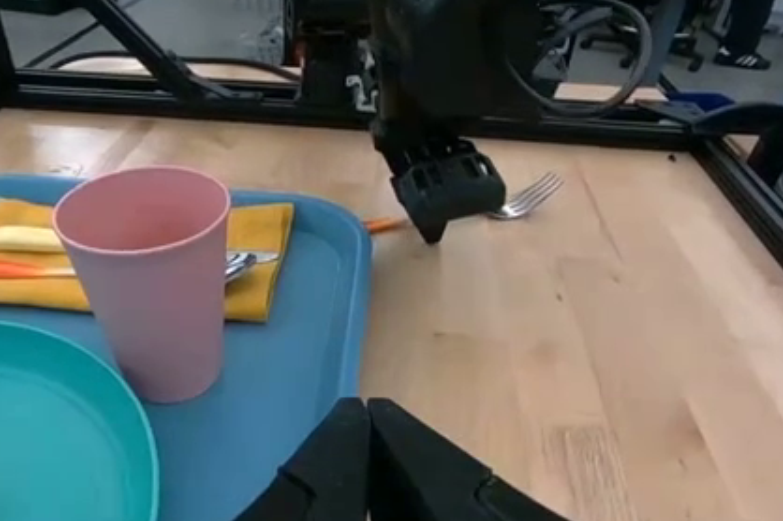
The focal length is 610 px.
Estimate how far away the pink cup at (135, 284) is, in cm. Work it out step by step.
Actual span: about 6.5 cm
Opposite edges: (83, 284), (223, 284)
Span in pixels = 223 - 83 = 140 px
Depth = focal length * actual span / span in pixels = 610 * 6.5 / 140 = 28.3 cm
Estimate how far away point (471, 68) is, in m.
0.289
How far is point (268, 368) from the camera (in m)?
0.357
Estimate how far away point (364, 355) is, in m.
0.370
